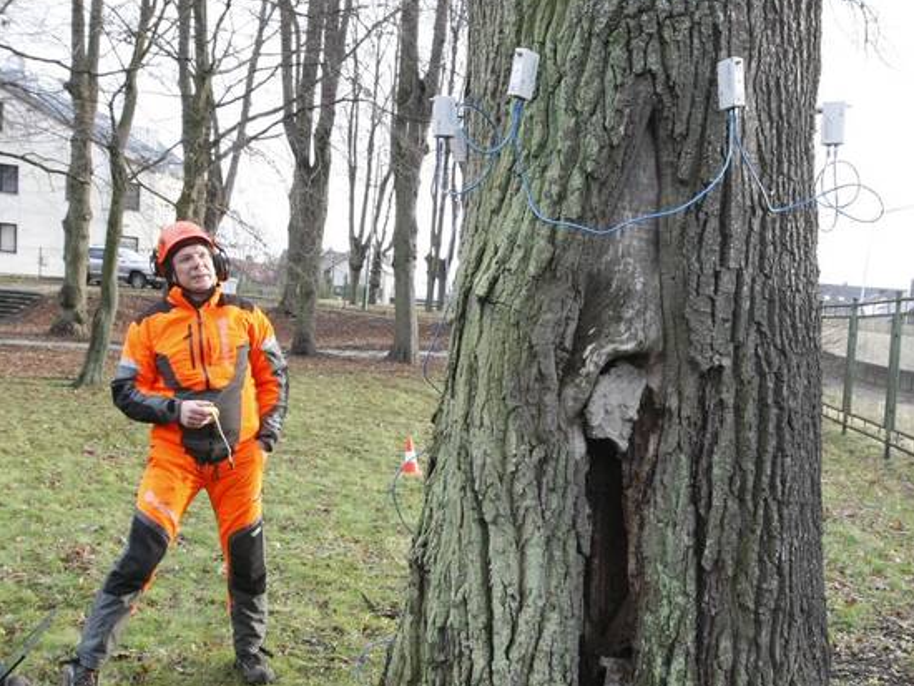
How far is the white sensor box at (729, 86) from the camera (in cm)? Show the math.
Opposite edges: (729, 57), (731, 110)
Actual size ~ 13.7 cm
Size in the image = sqrt((731 - 729)**2 + (110 - 57)**2) = 53 px
Focal length ~ 1100 px
Distance = focal length * actual size / size in the image = 1100 * 13.7 / 53 = 284.3 cm
